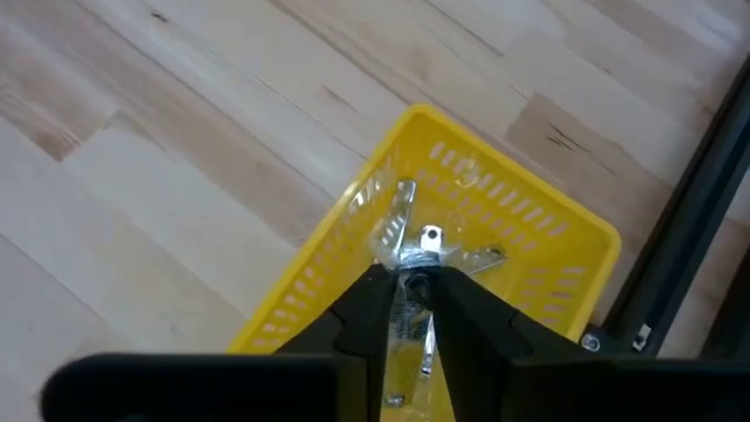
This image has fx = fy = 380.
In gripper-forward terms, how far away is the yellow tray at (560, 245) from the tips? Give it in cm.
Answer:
7.0cm
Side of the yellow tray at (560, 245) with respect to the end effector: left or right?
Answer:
Right
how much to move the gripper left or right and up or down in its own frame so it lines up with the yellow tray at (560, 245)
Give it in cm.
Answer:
Right by 7.9cm, then down by 2.3cm
